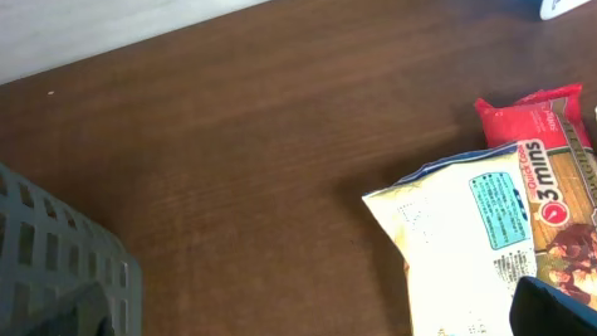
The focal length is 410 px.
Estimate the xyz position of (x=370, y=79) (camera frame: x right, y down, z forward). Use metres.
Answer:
(0.078, -0.095, 0.438)

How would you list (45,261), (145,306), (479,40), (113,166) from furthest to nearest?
(113,166), (479,40), (145,306), (45,261)

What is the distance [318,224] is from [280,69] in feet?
0.614

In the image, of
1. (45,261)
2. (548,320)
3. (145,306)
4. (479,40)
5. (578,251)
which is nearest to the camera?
(548,320)

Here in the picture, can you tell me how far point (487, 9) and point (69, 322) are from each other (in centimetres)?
48.6

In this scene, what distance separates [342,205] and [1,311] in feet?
0.874

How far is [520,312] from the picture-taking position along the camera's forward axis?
91mm

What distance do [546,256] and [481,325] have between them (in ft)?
0.240

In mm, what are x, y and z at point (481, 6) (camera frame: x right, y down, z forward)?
(206, -180, 444)

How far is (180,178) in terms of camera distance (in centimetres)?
44.2

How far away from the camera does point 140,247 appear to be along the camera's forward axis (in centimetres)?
42.1

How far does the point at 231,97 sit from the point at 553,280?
35.6 centimetres

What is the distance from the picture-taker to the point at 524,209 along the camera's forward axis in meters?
0.313

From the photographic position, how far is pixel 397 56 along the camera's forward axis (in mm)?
443

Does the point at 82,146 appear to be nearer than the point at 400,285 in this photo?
No

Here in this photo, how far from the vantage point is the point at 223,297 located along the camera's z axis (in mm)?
385

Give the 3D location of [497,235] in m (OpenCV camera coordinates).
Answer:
(0.155, 0.053, 0.313)

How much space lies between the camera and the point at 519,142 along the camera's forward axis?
1.113 feet

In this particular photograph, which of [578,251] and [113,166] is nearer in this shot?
[578,251]

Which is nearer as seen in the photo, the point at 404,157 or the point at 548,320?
the point at 548,320

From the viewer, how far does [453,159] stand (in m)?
0.344

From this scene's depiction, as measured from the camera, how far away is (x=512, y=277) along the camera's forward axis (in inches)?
11.95

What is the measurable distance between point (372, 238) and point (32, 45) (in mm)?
472
